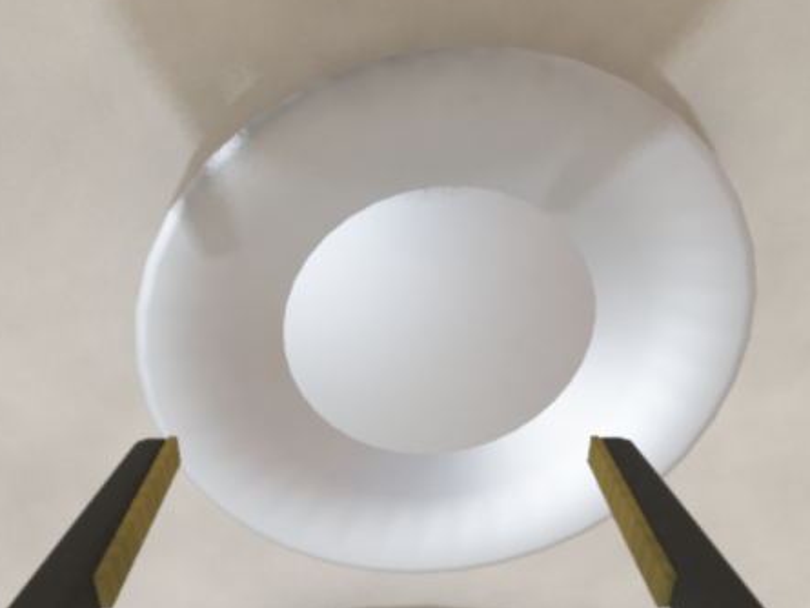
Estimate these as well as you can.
The plate at (443, 306), left or right of the fingertips, and how much (mm)? Tell me briefly. -> About 17 mm to the right, I think.
The spot at (756, 377), left or right of the fingertips, and how much (mm)? Tell me briefly. -> About 121 mm to the right, I think.
By how much should the gripper move forward to bring its tips level with the plate at (443, 306) (mm)? Tell me briefly. -> 65 mm more.
How far is the spot at (756, 377) from me, looking through this camera (mm)? Tell me briefly. -> It's roughly 187 mm from the lens.
I want to know the distance between the gripper fingertips and the spot at (383, 202). Use mm. Tell me briefly. -> 67 mm in a straight line.
